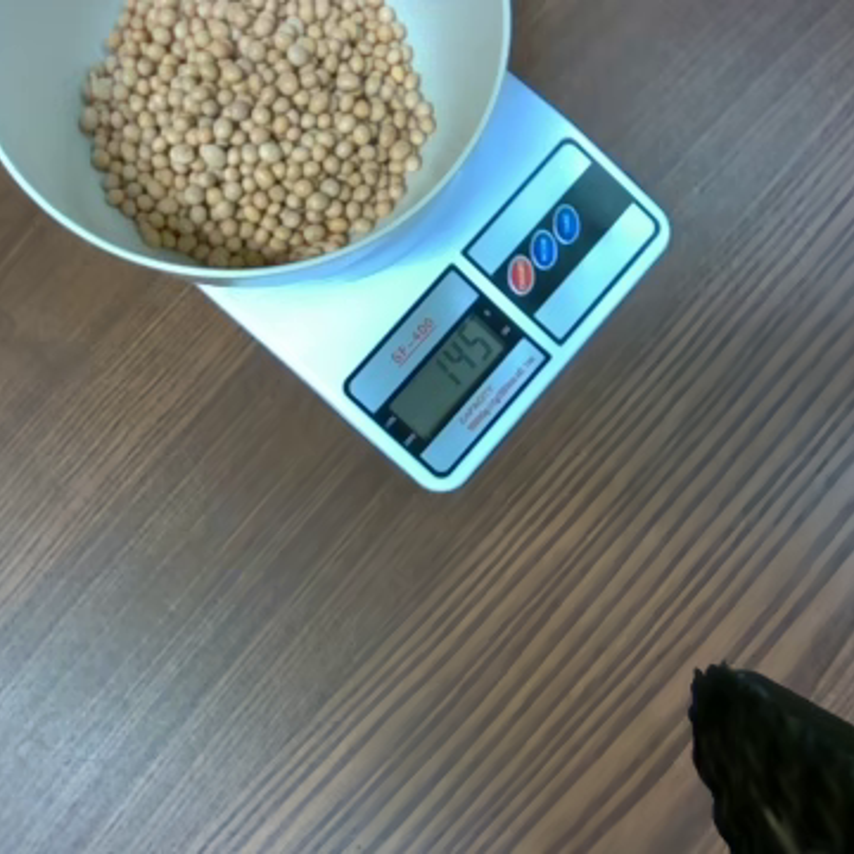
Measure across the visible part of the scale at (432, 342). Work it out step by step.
Real size ≈ 15.1 cm
Opposite edges: (322, 395), (567, 121)
Size in pixels = √((567 − 322)² + (395 − 121)²) = 368 px
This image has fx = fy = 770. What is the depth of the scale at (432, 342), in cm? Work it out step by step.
Distance from the camera = focal length × real size / size in pixels = 770 × 15.1 / 368 = 31.6 cm
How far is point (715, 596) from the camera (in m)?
0.32
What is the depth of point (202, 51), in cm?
27.6
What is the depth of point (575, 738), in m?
0.31
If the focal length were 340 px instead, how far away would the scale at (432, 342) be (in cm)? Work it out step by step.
Distance from the camera = focal length × real size / size in pixels = 340 × 15.1 / 368 = 14.0 cm
